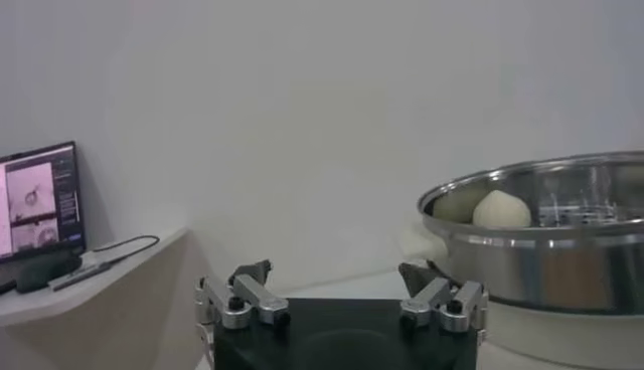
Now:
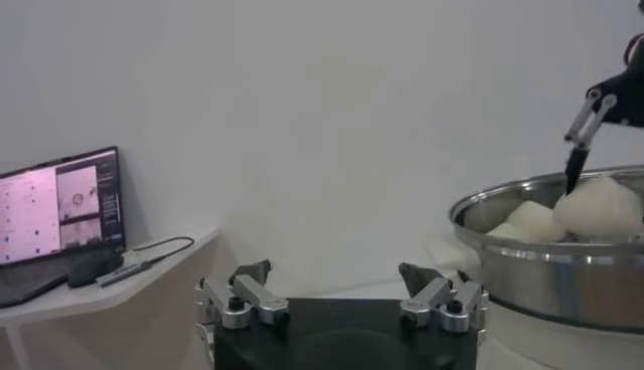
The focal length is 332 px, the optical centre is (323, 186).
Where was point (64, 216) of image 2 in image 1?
[16, 217]
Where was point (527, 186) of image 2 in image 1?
[494, 176]
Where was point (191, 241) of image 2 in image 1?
[156, 240]
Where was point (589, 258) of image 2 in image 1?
[551, 242]
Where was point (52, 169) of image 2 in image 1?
[2, 166]
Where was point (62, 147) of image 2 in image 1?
[12, 142]
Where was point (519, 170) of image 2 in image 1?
[487, 162]
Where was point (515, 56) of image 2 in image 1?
[482, 49]
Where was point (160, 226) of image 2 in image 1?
[123, 225]
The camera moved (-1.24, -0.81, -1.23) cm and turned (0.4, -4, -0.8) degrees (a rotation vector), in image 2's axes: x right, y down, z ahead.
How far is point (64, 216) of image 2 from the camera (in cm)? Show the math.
Same point in image 1: (16, 217)
Lens distortion: small
With the camera's turn undone = (16, 217) rotated by (-0.4, 4, 0.8) degrees = (56, 214)
Disparity in x = 56 - 64 = -8 px, too small to triangulate
Depth by eye ≈ 82.8 cm
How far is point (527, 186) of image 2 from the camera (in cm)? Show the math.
Same point in image 1: (494, 176)
Lens distortion: small
With the camera's turn undone = (494, 176) rotated by (-0.4, 4, 0.8) degrees = (525, 181)
Disparity in y = 181 - 186 = -5 px, too small to triangulate
Depth by eye ≈ 47.6 cm
